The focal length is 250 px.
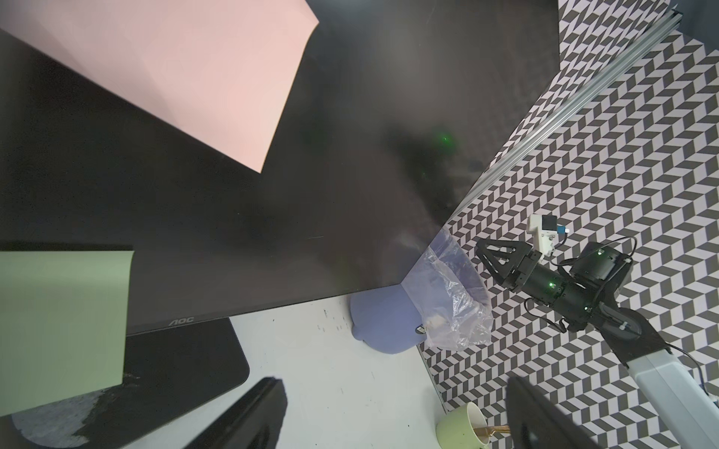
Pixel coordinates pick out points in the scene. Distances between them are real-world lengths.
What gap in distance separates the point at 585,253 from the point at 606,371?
34.2cm

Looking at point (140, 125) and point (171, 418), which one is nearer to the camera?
point (140, 125)

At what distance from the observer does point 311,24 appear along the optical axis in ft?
0.388

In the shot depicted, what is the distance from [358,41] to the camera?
142mm

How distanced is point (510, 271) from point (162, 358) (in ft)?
1.689

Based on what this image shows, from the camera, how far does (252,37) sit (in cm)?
10.6

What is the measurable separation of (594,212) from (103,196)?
851mm

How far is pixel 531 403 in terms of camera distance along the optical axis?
0.258 ft

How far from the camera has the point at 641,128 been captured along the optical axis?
0.596 m

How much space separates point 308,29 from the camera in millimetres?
118

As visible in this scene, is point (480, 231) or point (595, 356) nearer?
point (595, 356)

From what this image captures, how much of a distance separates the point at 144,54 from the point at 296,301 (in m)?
0.233

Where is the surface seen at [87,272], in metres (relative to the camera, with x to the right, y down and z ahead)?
(-0.147, 0.018, 0.128)

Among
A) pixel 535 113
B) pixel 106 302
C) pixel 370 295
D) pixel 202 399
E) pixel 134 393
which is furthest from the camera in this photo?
pixel 535 113

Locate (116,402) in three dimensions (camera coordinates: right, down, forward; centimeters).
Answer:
(-28.0, 17.0, 27.2)

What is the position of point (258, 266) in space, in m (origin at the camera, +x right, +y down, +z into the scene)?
(-0.095, 0.026, 0.209)

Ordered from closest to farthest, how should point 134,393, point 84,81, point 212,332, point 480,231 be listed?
point 84,81, point 134,393, point 212,332, point 480,231

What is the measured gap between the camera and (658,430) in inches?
19.74

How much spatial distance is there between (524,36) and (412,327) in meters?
0.451

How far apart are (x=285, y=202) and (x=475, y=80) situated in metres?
0.188

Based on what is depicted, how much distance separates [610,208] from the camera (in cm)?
61.2

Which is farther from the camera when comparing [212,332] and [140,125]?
[212,332]

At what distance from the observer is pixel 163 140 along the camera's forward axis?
116mm
